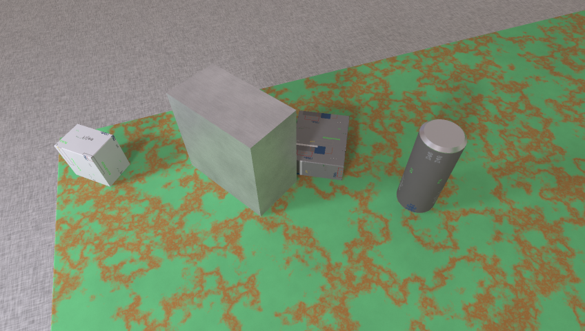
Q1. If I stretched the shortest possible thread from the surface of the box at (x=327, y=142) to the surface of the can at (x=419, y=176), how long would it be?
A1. 8.0 cm

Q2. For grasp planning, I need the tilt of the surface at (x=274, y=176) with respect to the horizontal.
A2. 90°

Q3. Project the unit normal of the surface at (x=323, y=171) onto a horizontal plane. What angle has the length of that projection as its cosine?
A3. 0°

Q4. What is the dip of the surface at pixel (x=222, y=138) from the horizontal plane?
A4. 90°

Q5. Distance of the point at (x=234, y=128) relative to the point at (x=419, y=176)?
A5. 23.0 cm

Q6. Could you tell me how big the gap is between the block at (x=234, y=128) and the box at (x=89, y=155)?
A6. 9.6 cm

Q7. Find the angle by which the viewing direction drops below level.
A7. 51°

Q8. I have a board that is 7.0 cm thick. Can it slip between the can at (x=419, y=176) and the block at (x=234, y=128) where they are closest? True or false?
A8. true

